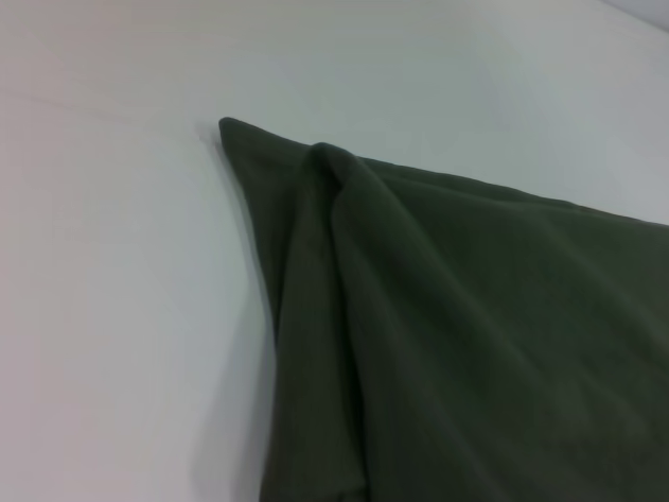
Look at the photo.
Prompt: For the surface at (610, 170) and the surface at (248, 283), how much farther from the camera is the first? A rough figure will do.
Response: 25 cm

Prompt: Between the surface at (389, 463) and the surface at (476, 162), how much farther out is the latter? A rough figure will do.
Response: 19 cm

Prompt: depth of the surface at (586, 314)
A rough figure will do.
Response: 34 cm

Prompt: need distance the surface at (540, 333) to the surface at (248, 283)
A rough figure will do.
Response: 15 cm

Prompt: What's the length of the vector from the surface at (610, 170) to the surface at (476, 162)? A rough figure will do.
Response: 15 cm

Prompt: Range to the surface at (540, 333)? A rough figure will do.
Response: 31 cm

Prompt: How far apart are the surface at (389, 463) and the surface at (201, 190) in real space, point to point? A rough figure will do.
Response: 14 cm

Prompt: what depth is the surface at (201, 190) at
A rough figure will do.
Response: 28 cm

